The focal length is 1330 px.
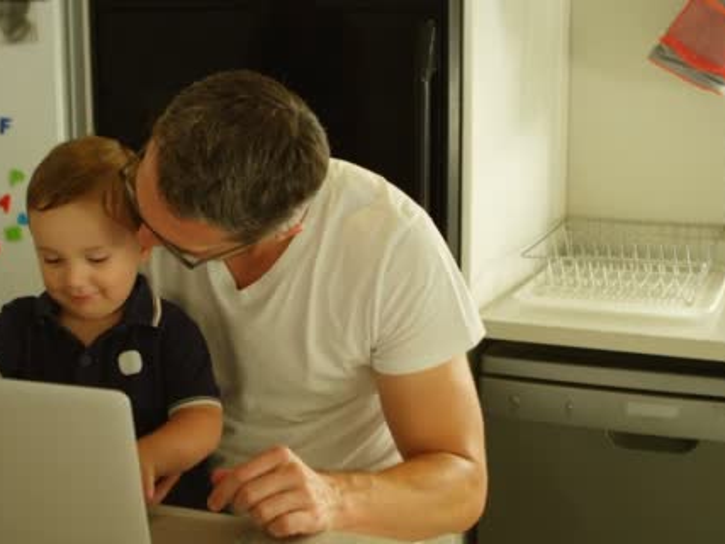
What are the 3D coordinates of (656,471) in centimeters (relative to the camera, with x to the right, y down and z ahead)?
(46, 32, 213)

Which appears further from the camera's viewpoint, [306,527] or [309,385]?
[309,385]

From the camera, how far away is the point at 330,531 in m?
1.29

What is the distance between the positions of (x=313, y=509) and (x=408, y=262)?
15.7 inches

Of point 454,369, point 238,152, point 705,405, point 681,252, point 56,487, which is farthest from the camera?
point 681,252

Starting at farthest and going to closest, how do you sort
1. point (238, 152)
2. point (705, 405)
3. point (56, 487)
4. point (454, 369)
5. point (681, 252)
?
1. point (681, 252)
2. point (705, 405)
3. point (454, 369)
4. point (238, 152)
5. point (56, 487)

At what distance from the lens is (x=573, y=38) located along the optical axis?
8.34 ft

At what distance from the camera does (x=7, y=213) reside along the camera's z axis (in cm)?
111

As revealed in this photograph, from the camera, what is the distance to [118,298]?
133 centimetres

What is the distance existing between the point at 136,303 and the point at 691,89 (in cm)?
143

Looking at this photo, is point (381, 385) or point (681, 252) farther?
point (681, 252)

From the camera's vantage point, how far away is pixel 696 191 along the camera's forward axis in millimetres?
2529

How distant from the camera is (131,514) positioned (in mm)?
1046

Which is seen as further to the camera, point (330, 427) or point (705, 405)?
point (705, 405)

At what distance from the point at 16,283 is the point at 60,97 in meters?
0.17

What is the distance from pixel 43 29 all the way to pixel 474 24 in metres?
1.04

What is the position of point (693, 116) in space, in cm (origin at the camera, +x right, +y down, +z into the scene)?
(61, -29, 249)

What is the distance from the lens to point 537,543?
7.29ft

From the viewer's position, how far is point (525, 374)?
2161mm

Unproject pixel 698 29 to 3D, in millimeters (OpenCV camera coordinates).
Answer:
(570, -411, 2287)

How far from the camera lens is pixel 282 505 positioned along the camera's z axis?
1.15m

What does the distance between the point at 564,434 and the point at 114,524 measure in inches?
48.4

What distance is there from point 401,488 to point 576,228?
1.30 metres
